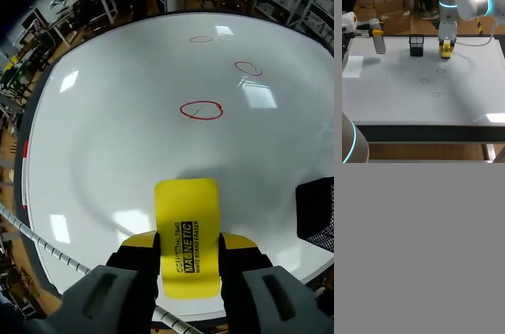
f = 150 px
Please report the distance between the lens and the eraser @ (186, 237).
~0.093 m

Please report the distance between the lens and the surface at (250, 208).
~0.130 m

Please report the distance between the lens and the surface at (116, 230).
~0.152 m

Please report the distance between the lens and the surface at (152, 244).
~0.083 m

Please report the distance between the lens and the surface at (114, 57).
~0.199 m

